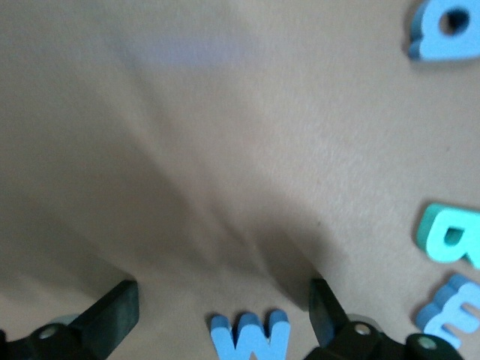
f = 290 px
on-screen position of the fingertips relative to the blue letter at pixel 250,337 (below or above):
above
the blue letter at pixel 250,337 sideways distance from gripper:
1.4 cm to the right
